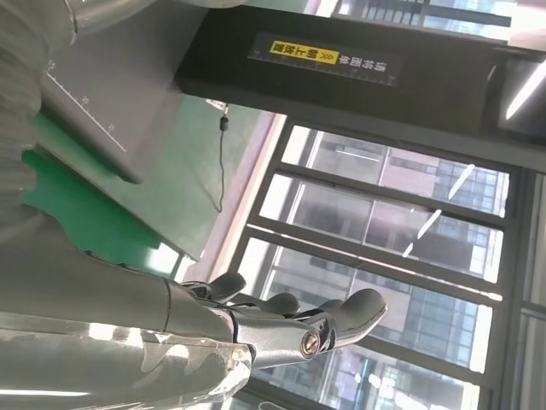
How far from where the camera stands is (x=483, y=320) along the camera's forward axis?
2.37m

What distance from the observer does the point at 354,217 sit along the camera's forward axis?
2.87m

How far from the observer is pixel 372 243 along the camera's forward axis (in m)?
2.76

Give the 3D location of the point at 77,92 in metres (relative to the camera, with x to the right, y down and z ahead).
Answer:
(-0.185, -0.107, 0.355)

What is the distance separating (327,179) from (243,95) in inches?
101.89

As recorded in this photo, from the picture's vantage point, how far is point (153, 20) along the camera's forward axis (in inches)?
16.80

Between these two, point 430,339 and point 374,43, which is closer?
point 374,43

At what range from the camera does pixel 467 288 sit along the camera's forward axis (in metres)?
2.47

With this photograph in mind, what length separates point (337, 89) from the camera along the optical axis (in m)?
0.45

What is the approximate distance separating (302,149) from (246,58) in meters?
2.75

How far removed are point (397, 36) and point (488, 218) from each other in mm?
2620

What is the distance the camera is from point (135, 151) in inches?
17.90

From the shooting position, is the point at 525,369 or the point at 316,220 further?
the point at 316,220

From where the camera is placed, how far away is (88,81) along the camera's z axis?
0.36 meters

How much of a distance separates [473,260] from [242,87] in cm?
259.6

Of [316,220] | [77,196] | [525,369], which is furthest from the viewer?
[316,220]

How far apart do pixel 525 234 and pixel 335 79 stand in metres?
2.67

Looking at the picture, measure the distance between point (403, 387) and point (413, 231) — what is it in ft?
3.54

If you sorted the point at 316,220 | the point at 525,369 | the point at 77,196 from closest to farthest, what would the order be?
the point at 77,196 < the point at 525,369 < the point at 316,220

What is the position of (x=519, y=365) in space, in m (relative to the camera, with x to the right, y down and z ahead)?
(1.491, 0.969, 2.135)

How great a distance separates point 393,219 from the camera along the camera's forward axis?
2.79m

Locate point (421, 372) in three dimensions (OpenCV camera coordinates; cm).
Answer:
(96.7, 109.4, 233.4)
